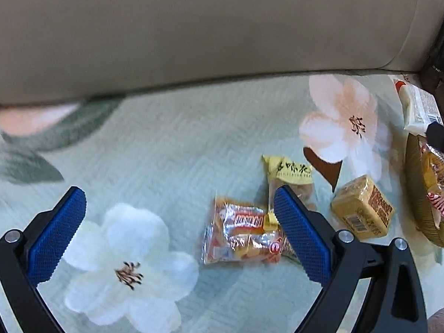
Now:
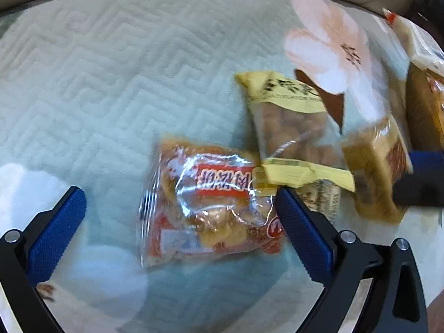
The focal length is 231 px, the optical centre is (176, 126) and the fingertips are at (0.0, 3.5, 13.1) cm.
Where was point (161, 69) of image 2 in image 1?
[216, 152]
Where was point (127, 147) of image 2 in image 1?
[196, 199]
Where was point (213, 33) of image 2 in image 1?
[250, 127]
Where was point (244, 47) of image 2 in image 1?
[269, 134]
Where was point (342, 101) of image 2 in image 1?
[339, 167]
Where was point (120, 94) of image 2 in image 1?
[192, 167]
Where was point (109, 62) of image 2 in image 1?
[185, 146]
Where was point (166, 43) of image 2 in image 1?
[220, 135]
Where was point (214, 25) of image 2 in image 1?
[251, 121]
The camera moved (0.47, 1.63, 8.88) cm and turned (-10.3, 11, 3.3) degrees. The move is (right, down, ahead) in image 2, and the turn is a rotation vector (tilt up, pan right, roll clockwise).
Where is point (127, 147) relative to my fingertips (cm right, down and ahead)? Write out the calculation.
In image 1: (196, 199)
Lens distortion: too large to triangulate
Depth ≈ 10.5 cm
Right of the camera = (x − centre x) × depth ÷ focal length = (127 − 176) × 10.5 ÷ 231 = -2.2 cm
Down from the camera = (y − centre y) × depth ÷ focal length = (147 − 126) × 10.5 ÷ 231 = 1.0 cm
From the fingertips = (right, down, depth) − fingertips = (-2.2, 1.0, 10.5) − (0.0, 3.5, 13.1) = (-2.2, -2.5, -2.6) cm
Is that point where the fingertips would close? no
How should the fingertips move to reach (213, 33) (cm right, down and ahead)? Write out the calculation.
In image 1: (250, 127)
Lens distortion: too large to triangulate
Depth ≈ 13.5 cm
Right of the camera ≈ 2.3 cm
Down from the camera ≈ -5.8 cm
From the fingertips = (right, down, depth) − fingertips = (2.3, -5.8, 13.5) − (0.0, 3.5, 13.1) = (2.3, -9.3, 0.4) cm
Is that point where the fingertips would close? no
